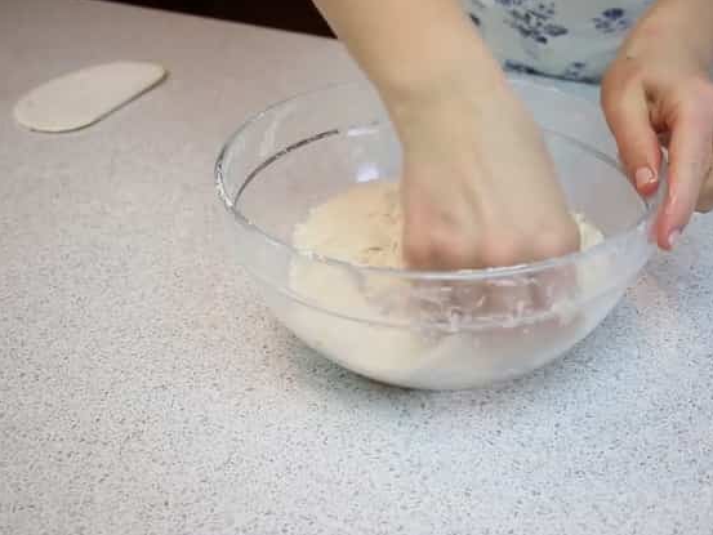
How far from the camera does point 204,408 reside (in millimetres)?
560

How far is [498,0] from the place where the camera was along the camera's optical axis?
1.00 m

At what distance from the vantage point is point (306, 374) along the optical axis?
0.59 m

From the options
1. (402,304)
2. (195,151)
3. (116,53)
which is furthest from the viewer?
(116,53)

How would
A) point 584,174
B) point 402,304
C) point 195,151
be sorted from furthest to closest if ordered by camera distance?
point 195,151 → point 584,174 → point 402,304

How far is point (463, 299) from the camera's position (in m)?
0.48

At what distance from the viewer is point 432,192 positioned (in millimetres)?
520

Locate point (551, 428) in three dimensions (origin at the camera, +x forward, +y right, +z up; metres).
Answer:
(0.53, 0.13, -0.11)

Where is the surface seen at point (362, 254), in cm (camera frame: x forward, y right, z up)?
(61, 1, 1)

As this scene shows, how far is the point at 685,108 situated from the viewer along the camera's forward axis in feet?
1.91

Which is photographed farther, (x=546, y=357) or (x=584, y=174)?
(x=584, y=174)

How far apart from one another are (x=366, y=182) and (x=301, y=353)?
0.70 ft

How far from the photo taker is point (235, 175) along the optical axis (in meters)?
0.66

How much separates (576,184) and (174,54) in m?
0.63

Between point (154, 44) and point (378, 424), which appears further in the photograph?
point (154, 44)

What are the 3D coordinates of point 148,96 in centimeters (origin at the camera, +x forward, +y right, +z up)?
(101, -25, 21)

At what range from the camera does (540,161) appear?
1.71 ft

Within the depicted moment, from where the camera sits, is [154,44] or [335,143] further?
[154,44]

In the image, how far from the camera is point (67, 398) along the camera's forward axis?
0.58 m

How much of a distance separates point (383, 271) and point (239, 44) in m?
0.76

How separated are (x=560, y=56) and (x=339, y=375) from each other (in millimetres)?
597

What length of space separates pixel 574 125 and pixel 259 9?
1.95 metres

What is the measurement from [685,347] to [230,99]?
624mm
